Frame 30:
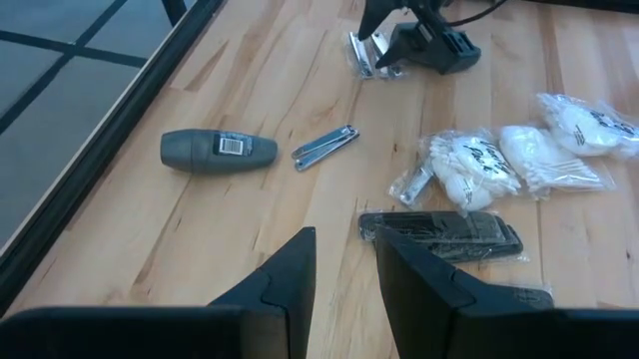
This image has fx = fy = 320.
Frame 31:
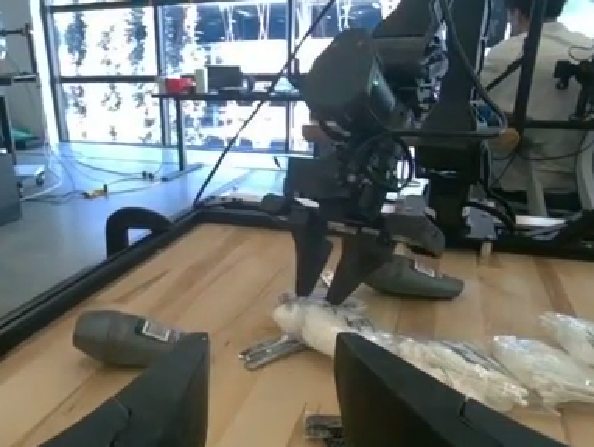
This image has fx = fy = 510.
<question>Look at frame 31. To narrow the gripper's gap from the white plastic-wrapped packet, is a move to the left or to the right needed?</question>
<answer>right</answer>
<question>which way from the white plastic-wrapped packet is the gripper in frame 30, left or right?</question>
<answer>left</answer>
